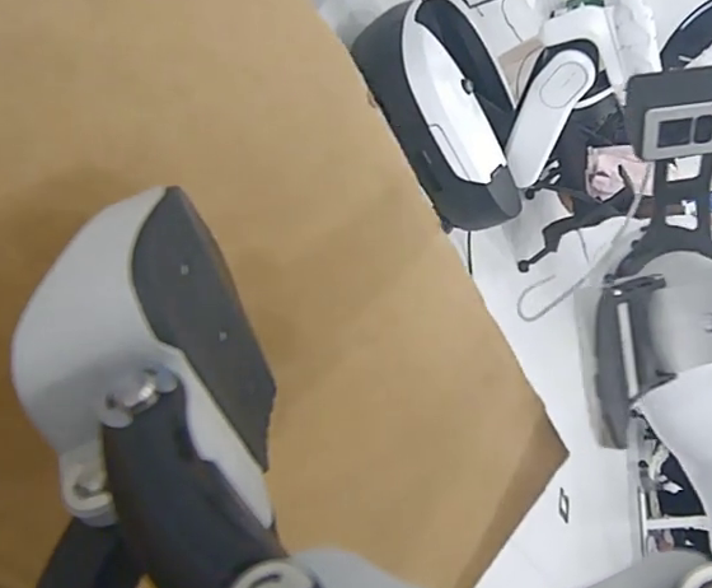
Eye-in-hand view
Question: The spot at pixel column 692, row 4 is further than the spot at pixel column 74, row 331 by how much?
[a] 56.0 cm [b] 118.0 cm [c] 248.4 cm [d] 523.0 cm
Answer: b

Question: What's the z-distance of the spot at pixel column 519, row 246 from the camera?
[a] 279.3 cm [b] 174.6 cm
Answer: a

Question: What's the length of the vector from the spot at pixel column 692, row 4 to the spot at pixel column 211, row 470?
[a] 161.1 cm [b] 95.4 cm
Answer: a

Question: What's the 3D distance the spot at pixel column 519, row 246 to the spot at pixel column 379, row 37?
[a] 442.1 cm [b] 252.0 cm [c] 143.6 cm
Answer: c

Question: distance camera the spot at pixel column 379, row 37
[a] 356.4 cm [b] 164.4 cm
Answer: b

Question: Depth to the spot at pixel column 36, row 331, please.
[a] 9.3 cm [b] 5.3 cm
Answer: a

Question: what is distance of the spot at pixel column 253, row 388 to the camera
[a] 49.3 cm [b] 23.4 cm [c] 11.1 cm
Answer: c

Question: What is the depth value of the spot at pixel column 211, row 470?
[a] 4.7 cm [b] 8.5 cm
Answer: b

